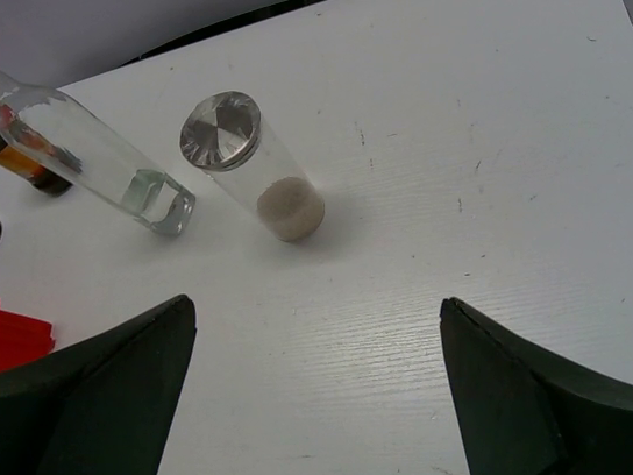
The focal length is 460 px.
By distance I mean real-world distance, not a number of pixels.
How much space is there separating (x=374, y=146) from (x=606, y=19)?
0.855ft

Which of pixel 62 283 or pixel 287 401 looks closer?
pixel 287 401

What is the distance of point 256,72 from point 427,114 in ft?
0.78

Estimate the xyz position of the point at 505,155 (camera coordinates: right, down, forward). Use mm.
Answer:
(179, -77, 425)

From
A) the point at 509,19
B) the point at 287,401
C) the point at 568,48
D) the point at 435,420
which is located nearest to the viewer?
the point at 435,420

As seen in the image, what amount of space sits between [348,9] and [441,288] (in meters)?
0.38

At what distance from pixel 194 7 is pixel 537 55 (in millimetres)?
469

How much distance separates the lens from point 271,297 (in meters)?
0.46

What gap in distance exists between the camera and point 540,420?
0.245 ft

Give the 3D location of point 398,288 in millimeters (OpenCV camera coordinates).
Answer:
(75, 46, 412)

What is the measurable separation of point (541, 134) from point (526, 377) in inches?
15.73

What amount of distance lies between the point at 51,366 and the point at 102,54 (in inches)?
29.81

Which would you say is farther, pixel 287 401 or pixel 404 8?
pixel 404 8

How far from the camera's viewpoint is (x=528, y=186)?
40.5 cm

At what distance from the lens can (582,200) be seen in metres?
0.38

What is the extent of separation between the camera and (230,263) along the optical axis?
1.605ft

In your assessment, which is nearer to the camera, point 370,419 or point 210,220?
point 370,419

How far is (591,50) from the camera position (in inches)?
17.20

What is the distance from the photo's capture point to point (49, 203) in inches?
25.06

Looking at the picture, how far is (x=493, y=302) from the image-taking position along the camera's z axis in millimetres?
376

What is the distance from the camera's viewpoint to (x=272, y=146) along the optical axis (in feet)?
1.22

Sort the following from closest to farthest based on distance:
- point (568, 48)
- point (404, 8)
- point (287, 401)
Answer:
point (287, 401)
point (568, 48)
point (404, 8)

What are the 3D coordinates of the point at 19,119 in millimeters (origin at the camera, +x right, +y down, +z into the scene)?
(-232, -92, 366)
